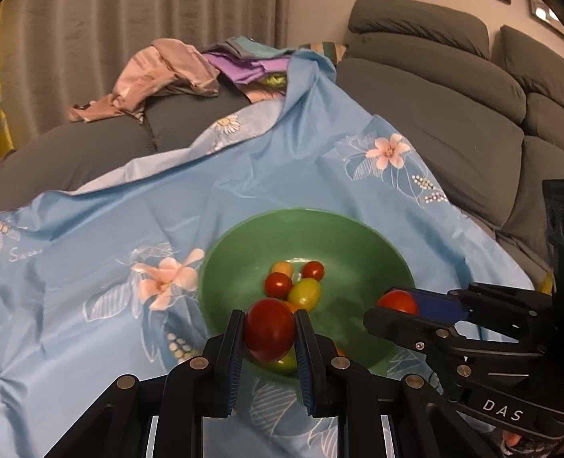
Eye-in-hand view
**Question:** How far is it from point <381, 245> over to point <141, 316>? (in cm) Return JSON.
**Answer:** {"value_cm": 28.9}

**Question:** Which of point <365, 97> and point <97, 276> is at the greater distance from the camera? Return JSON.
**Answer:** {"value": "point <365, 97>"}

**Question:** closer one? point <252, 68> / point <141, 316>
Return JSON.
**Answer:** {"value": "point <141, 316>"}

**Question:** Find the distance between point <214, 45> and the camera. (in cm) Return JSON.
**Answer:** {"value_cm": 52.1}

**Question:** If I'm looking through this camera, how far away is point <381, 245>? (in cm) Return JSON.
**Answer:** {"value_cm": 25.9}

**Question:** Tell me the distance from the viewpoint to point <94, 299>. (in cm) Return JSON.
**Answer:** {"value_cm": 22.3}

